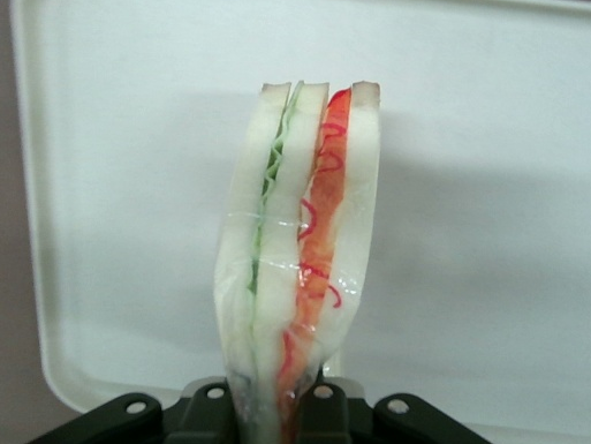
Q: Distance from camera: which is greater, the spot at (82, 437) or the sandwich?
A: The sandwich.
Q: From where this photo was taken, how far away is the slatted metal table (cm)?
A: No slatted metal table in this image.
